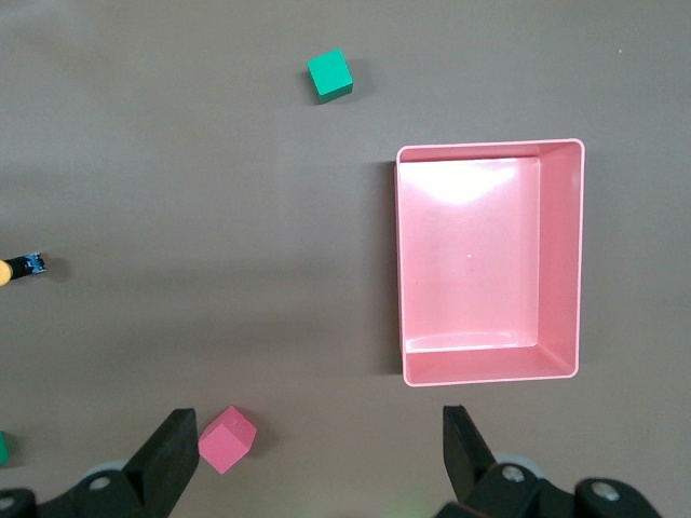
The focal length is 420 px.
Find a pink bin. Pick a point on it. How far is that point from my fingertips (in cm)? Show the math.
Where the fingertips would meet: pixel (320, 412), depth ≈ 16.4 cm
Pink bin: pixel (490, 213), depth ≈ 63.9 cm
Ahead = object depth - fingertip depth = 63.9 - 16.4 = 47.5 cm
Right of the fingertips ≈ 22.9 cm
Down from the fingertips ≈ -13.3 cm
Total distance = √(ahead² + right² + down²) = √(47.5² + 22.9² + (-13.3)²) = 54.4 cm
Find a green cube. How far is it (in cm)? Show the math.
Pixel: (329, 72)
Opposite edges: (314, 82), (347, 69)
Size in the image = √((347 - 314)² + (82 - 69)²) = 35 px
Actual size ≈ 4.8 cm
Distance = focal length × actual size / size in the image = 420 × 4.8 / 35 = 57.6 cm
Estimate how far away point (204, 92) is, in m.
0.61
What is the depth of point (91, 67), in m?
0.61
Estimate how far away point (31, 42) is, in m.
0.60
